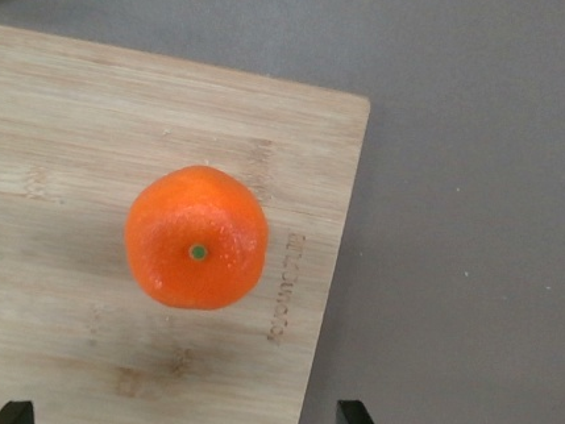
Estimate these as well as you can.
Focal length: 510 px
(1) Assuming x increases rightward, does the cutting board located at (61, 127) have a smaller x-coordinate than the image's centre pixel?
Solution: yes
(2) Which vertical line of a 3x3 composition grid lies farther from the cutting board located at (61, 127): right or left?
Solution: right
